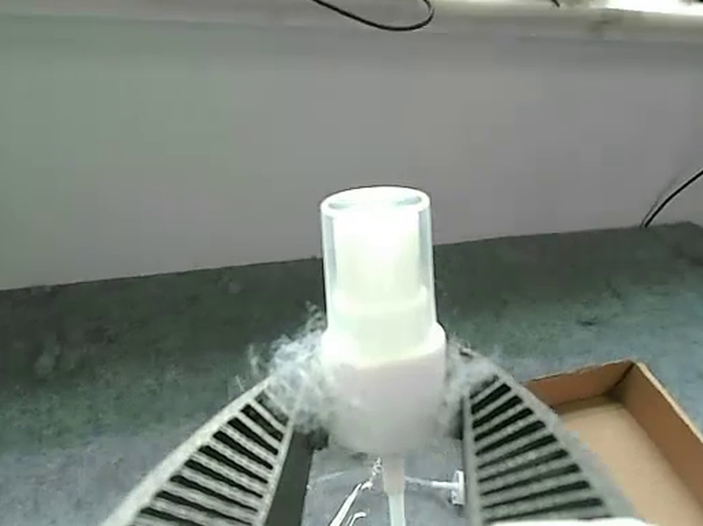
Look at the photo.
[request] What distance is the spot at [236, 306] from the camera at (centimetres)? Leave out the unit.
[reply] 56.3
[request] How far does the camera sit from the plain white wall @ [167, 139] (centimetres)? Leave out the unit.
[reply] 48.9
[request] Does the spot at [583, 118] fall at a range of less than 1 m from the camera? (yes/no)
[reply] Yes.
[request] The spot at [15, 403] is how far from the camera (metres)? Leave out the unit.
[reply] 0.457
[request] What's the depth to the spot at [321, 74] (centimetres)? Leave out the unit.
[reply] 49.2
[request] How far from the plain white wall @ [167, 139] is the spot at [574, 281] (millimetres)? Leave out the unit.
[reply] 439
